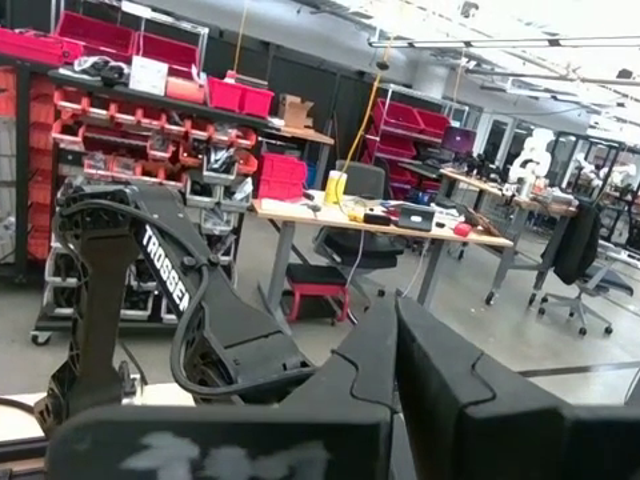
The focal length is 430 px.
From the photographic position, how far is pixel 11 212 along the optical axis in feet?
7.82

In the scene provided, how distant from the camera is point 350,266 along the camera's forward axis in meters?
2.92

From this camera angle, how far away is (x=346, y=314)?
2.90 m

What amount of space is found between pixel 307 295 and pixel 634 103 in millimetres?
4978

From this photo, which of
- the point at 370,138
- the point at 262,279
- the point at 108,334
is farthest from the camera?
the point at 370,138

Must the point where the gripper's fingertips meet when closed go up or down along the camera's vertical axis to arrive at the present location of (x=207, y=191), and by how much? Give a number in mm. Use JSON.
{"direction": "up", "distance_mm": 257}

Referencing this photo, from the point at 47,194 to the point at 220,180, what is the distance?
3.047 ft

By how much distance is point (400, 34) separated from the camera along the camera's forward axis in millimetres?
5404

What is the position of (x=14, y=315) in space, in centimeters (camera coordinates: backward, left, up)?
(-226.0, 153.3, -37.9)

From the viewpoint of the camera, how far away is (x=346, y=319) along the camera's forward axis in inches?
114.98

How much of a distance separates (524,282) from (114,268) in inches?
189.33

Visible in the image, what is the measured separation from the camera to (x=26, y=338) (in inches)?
83.36

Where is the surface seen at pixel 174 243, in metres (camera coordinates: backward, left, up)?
(-0.377, 0.124, -0.003)

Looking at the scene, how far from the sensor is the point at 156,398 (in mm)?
755

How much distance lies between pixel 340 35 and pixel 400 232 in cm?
384.9

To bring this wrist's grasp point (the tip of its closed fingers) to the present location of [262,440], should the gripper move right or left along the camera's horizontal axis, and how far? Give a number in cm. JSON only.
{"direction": "left", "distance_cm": 2.3}

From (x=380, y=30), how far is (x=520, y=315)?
389.6 cm

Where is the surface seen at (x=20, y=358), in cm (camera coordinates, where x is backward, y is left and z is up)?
(-198.9, 132.3, -52.4)

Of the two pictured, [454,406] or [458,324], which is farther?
[458,324]

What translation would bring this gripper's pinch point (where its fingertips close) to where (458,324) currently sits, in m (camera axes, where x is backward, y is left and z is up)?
(-3.188, -1.063, -0.643)

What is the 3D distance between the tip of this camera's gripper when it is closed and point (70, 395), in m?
0.55

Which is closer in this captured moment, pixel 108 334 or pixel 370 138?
pixel 108 334

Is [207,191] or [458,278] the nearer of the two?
[207,191]

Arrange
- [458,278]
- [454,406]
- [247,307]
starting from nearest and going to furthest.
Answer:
[454,406] < [247,307] < [458,278]

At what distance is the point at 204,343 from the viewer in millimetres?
311

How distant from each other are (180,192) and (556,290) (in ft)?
12.44

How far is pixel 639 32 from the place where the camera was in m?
4.11
